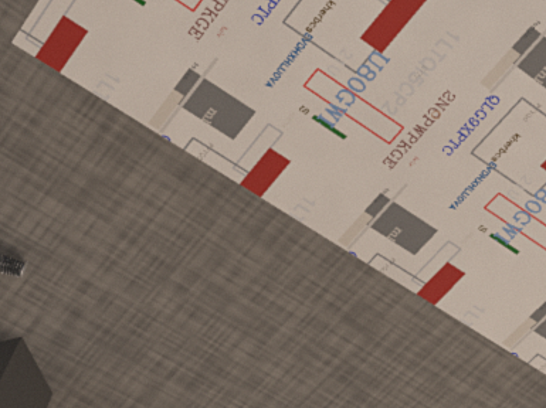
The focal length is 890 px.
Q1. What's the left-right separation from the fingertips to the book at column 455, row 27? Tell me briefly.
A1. Roughly 28 mm right for the book at column 455, row 27.

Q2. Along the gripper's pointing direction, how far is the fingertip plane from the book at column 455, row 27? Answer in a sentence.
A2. It's 100 mm.

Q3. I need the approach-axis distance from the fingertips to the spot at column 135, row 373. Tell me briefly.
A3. Around 108 mm to go.

